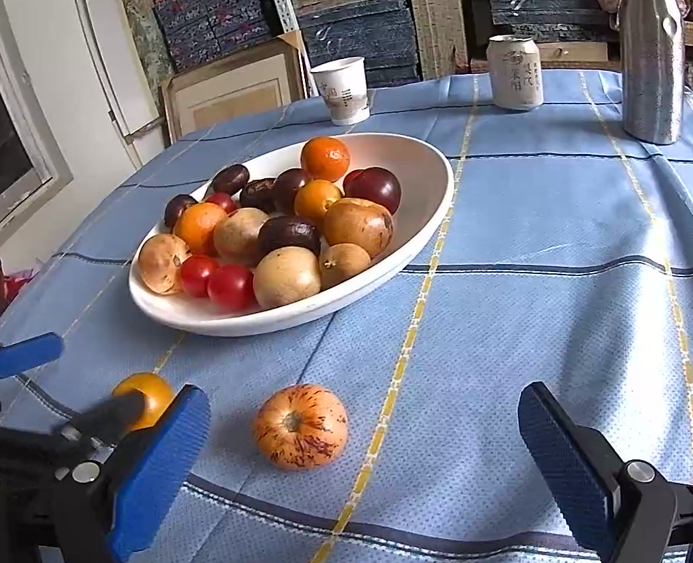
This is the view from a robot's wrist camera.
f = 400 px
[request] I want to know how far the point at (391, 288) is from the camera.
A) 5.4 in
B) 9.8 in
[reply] B
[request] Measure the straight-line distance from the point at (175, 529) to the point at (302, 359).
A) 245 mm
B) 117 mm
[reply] B
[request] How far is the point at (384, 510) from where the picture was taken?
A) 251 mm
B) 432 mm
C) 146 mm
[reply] C
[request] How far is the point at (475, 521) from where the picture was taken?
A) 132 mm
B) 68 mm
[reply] A
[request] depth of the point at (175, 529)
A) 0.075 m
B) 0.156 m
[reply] B
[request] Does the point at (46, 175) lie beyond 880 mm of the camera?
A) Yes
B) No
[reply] A
